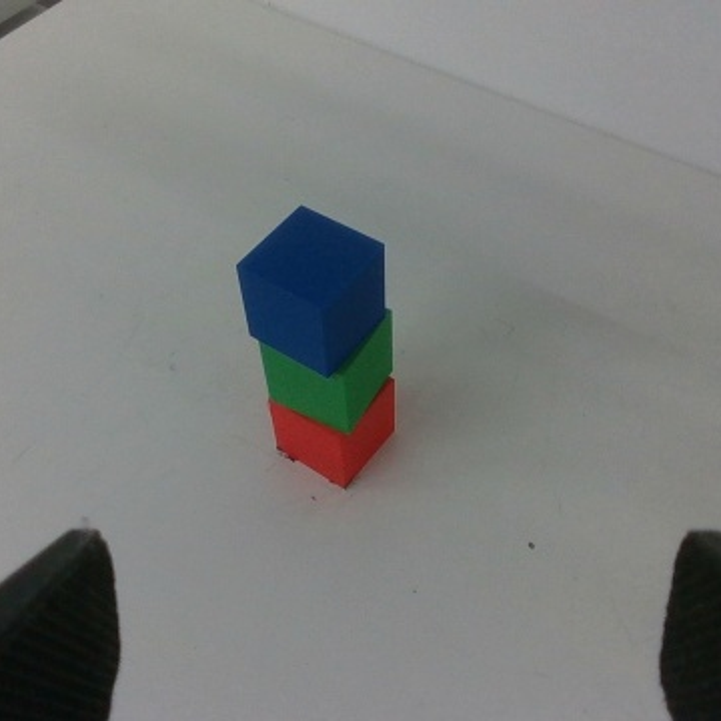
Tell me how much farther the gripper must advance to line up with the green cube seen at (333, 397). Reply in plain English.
32.4 centimetres ahead.
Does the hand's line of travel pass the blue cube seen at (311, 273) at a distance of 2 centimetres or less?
no
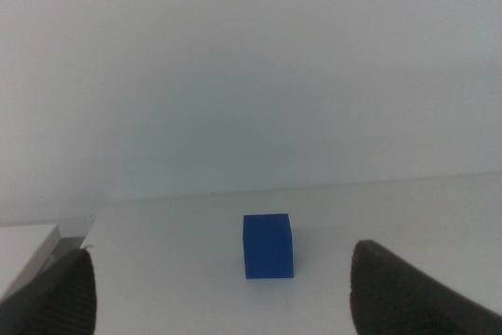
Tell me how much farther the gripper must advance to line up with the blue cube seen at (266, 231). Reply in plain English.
28.5 centimetres ahead.
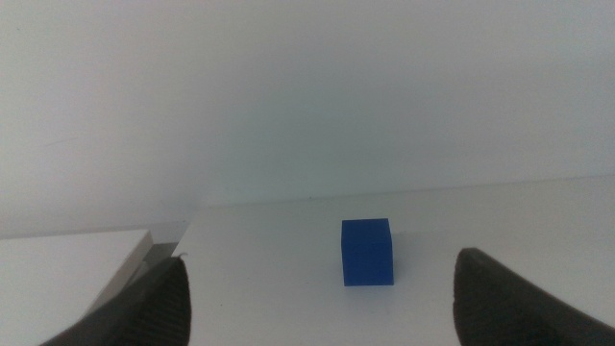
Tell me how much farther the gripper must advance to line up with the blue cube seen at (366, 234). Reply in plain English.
29.3 centimetres ahead.
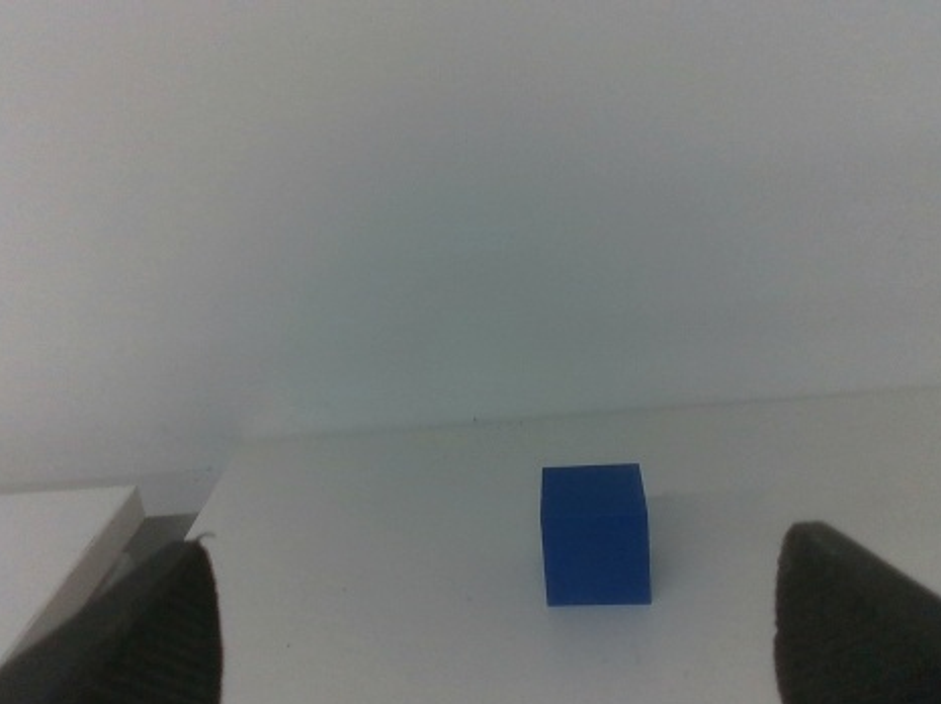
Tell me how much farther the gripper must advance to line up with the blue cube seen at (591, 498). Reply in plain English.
28.9 centimetres ahead.
